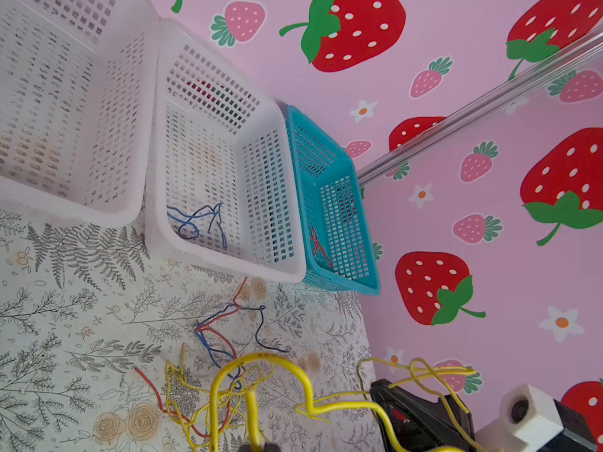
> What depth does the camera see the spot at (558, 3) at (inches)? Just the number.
28.1
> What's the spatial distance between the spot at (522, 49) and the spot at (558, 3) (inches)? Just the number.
3.2
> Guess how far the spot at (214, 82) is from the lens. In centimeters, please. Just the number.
59.5
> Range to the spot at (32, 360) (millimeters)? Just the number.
289
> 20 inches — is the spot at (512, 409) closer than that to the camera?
Yep.
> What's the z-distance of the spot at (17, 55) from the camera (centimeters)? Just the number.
39.6
